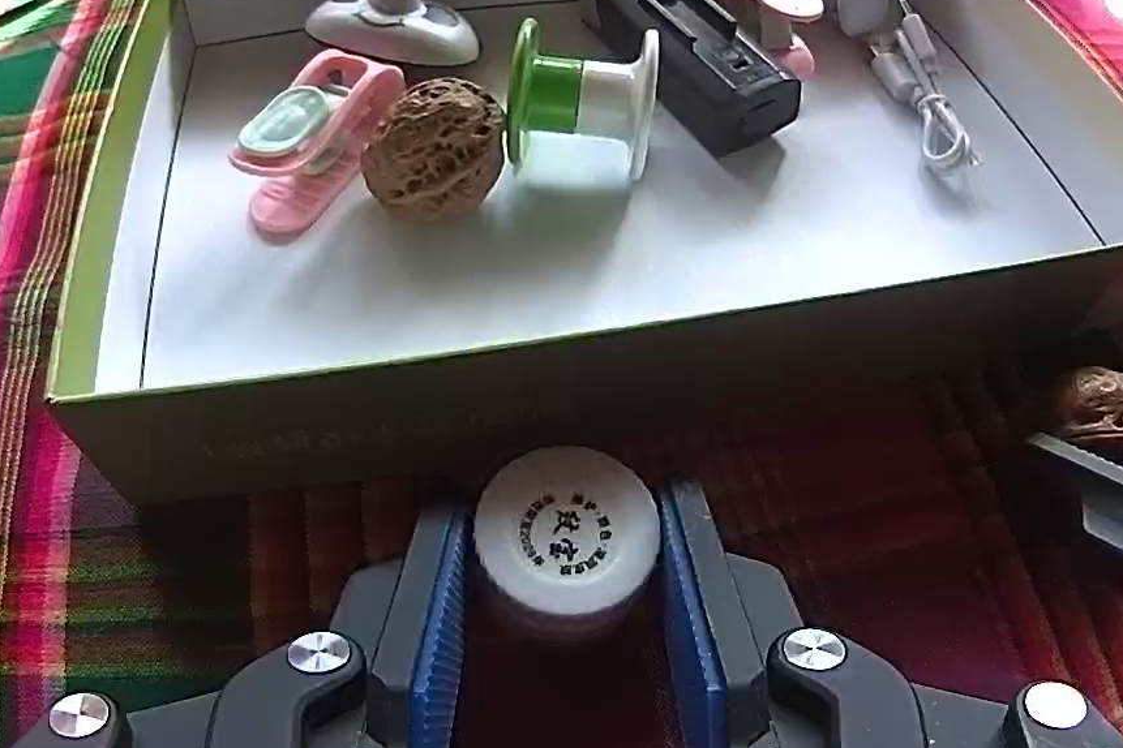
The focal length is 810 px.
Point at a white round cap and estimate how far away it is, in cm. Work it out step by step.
Location: (562, 527)
Opposite edges: (523, 456), (616, 621)
Apparent size = √((616 − 523)² + (621 − 456)²) = 189 px
Physical size ≈ 2.7 cm
Distance = focal length × physical size ÷ apparent size = 810 × 2.7 ÷ 189 = 11.6 cm
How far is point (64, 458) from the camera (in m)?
0.133
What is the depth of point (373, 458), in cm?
12.7
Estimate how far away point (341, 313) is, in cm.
15.6
